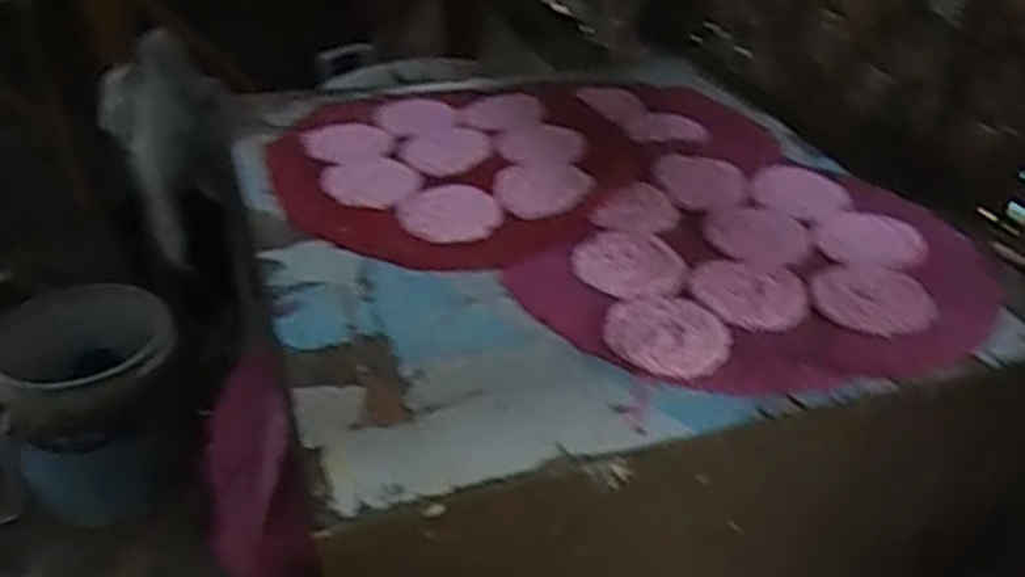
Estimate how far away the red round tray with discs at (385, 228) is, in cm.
82.8
